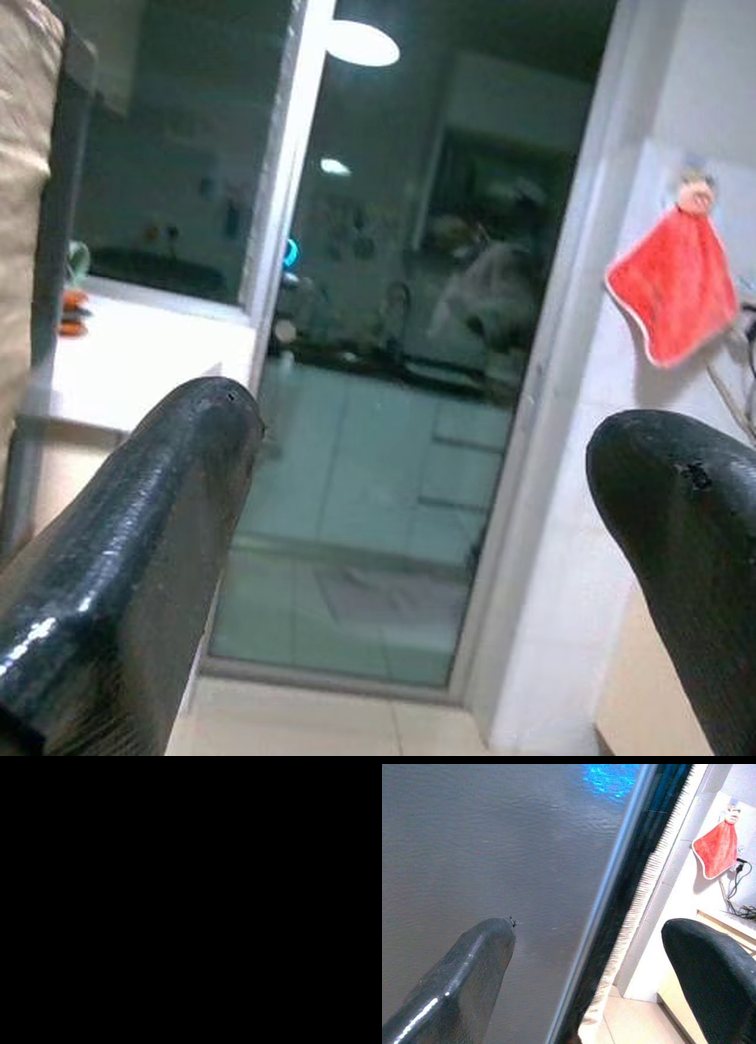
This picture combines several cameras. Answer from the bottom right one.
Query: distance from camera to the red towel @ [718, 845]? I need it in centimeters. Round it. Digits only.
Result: 109
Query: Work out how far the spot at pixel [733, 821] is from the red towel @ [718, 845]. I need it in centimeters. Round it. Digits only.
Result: 13
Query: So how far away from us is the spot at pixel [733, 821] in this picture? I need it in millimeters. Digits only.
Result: 1074
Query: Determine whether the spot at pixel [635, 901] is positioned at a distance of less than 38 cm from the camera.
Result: yep
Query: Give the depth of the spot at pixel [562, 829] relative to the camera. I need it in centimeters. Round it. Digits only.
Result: 13
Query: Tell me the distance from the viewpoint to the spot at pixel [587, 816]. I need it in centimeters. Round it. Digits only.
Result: 13
